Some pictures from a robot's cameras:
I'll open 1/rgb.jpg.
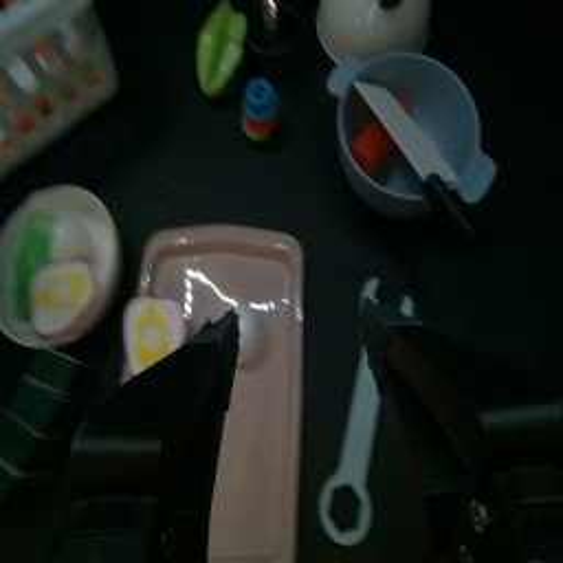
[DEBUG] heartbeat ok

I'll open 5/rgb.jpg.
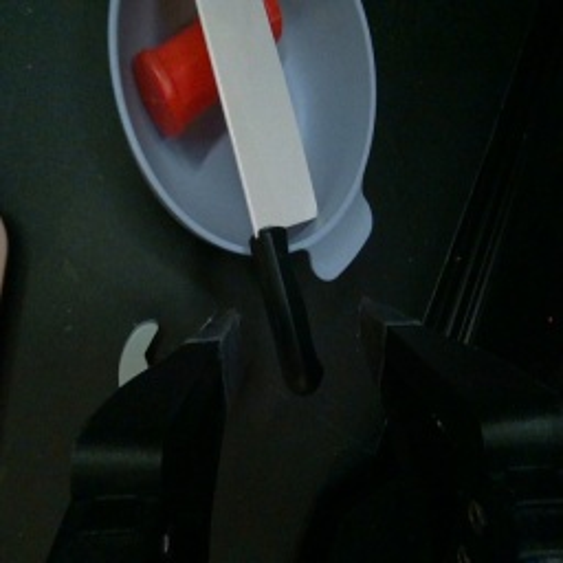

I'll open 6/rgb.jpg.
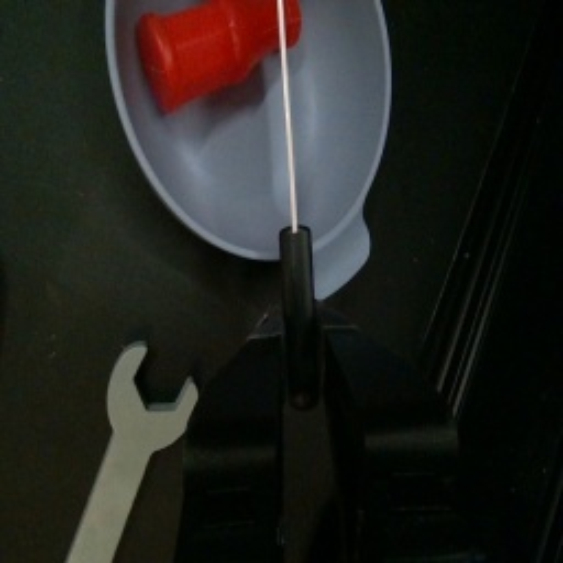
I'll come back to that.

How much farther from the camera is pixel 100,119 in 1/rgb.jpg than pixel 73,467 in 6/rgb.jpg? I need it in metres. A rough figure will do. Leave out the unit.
0.24

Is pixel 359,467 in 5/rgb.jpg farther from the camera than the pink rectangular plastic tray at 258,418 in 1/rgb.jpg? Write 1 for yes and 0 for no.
0

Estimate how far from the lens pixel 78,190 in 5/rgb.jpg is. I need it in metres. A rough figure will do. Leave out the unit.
0.18

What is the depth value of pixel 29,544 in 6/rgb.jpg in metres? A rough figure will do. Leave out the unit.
0.17

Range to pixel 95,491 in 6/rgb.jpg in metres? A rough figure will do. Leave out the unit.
0.18

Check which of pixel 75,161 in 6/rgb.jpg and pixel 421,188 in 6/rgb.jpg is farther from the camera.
pixel 421,188 in 6/rgb.jpg

